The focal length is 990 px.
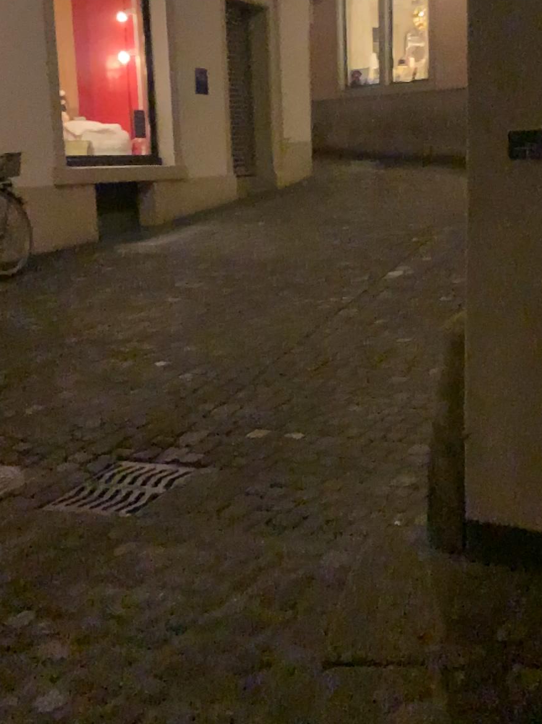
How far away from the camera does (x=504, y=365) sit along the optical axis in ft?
8.71

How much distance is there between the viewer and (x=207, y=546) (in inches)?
126

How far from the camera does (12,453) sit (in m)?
4.22

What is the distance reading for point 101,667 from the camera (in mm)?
2524

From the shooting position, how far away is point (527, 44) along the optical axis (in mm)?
2444

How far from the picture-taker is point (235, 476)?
3790mm

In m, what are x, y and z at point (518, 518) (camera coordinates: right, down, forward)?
(0.68, 0.43, 2.72)

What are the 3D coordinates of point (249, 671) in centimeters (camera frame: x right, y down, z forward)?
(-5, 75, 244)

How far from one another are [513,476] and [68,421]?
245 cm

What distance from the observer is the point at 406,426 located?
13.7ft

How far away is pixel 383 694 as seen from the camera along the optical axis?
88.0 inches

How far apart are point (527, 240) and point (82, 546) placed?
1738 mm

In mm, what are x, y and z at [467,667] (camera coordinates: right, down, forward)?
(452, 700, 2289)

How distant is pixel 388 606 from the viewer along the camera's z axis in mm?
2628
